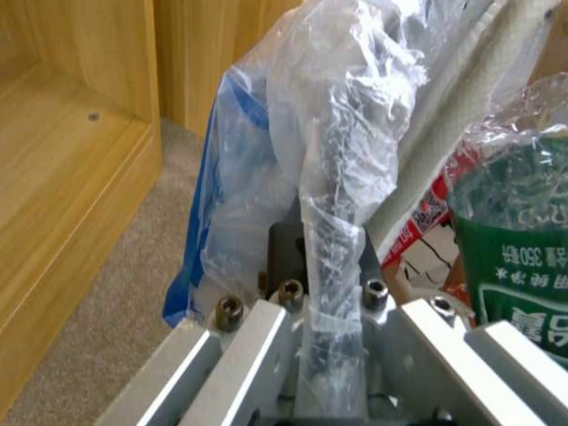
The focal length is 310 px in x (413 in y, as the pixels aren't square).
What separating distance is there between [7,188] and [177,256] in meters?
0.21

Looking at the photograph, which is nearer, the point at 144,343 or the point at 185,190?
the point at 144,343

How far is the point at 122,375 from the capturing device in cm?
37.7

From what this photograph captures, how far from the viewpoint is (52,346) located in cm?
36.8

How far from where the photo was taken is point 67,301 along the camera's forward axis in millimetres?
375

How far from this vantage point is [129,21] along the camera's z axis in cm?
38.4

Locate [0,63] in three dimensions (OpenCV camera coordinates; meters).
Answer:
(-0.404, -0.160, 0.434)

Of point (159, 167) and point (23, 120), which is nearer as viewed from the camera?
point (23, 120)

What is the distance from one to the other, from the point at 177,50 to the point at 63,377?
38.2cm

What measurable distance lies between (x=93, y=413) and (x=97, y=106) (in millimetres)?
308

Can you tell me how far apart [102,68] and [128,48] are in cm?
5.7

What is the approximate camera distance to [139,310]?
417 mm

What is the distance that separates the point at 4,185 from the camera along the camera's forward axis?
1.155ft

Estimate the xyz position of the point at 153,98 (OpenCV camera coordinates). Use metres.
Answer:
(-0.187, -0.124, 0.440)

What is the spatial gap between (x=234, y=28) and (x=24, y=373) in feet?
1.36

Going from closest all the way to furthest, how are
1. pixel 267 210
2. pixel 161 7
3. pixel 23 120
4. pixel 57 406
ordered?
1. pixel 267 210
2. pixel 57 406
3. pixel 23 120
4. pixel 161 7

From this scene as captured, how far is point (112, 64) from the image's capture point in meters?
0.42

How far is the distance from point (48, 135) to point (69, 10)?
0.13 m

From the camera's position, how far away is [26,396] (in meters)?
0.34

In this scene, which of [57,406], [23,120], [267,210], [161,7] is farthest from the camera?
[161,7]

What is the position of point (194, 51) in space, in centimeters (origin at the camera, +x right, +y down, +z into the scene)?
(-14.3, -19.2, 48.7)

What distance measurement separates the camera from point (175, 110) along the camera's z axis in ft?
1.87
